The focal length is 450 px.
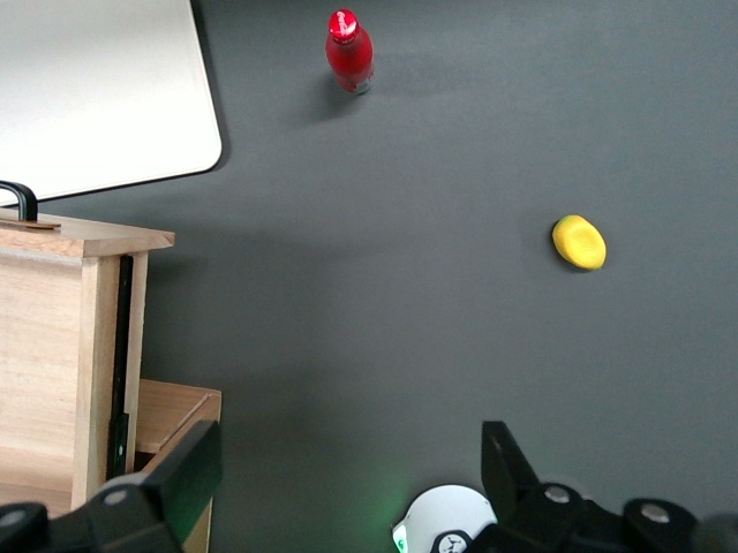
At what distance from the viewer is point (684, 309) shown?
25.97 inches

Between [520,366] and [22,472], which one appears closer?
[22,472]

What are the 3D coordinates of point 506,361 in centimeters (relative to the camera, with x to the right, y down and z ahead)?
(20.1, 12.8, 67.4)

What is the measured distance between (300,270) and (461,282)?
9.31 inches

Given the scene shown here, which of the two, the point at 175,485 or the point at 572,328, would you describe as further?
the point at 572,328

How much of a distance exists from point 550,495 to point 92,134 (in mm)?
713

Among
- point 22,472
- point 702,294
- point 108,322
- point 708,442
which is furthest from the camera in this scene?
point 708,442

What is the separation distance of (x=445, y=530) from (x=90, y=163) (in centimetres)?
73.0

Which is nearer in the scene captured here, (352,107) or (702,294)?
(352,107)

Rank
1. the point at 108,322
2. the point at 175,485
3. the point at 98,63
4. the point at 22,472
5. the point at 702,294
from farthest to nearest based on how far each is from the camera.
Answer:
the point at 702,294 → the point at 98,63 → the point at 22,472 → the point at 108,322 → the point at 175,485

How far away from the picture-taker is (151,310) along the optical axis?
658 mm

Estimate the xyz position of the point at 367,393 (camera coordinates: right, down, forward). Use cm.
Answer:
(-1.1, 17.9, 68.3)

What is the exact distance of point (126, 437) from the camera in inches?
17.65

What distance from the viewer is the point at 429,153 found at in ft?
2.030

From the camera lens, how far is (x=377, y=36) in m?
0.591

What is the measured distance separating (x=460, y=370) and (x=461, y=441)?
0.119 meters

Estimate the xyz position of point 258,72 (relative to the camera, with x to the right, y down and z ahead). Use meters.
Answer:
(-0.156, -0.279, 0.599)

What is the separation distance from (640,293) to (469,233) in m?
0.273

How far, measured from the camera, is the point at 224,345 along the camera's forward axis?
66.9 centimetres

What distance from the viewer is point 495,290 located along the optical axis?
0.654 meters

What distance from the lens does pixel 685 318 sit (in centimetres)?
66.2

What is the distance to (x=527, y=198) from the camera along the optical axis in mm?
630

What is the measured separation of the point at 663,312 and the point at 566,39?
41.8cm
